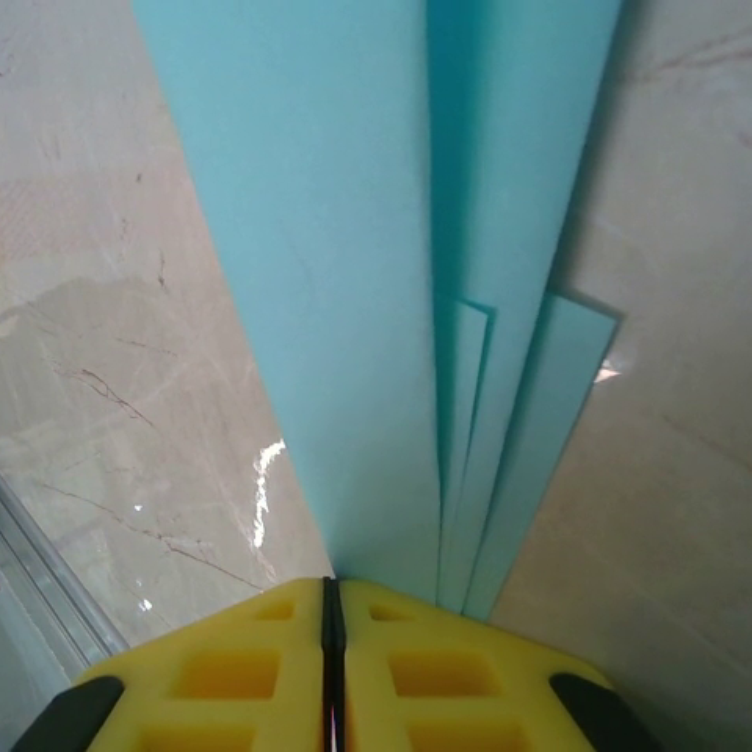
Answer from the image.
so is the teal paper seen at (572, 340) left of the tool tip or what
(yes/no)

no

What's the distance to the teal paper seen at (572, 340) from the camera position?

0.055 m

For the gripper to line up with the teal paper seen at (572, 340), what vertical move in the gripper's own frame is needed?

0.051 m up

